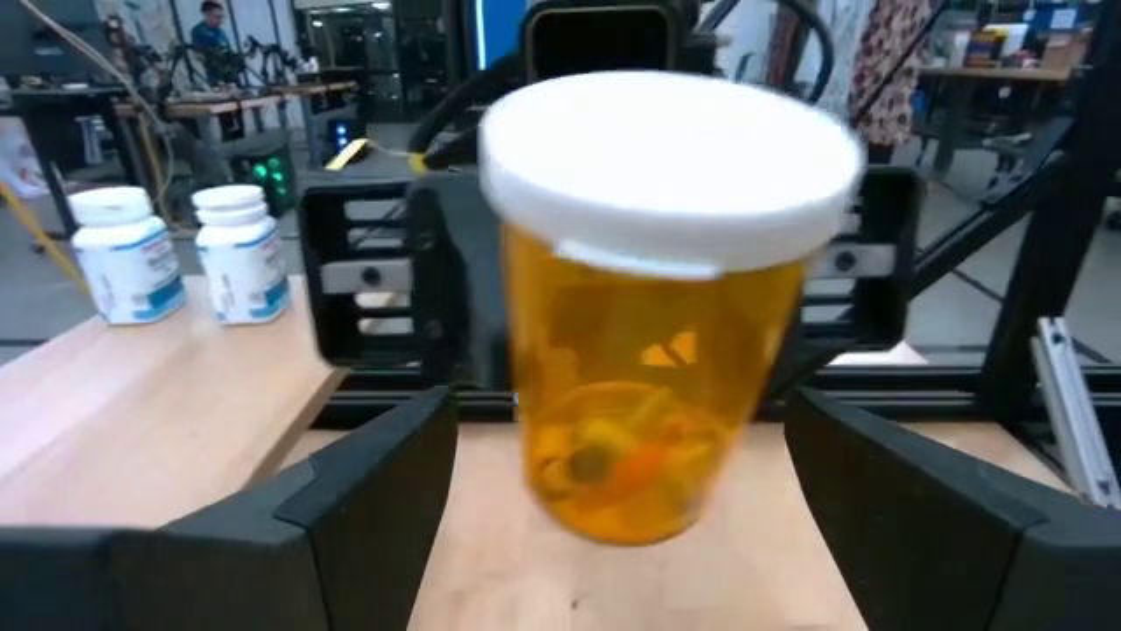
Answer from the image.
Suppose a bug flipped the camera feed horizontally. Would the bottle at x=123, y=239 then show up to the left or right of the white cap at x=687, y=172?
right

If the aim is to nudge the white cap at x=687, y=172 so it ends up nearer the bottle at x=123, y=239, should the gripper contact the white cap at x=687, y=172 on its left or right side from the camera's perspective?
right

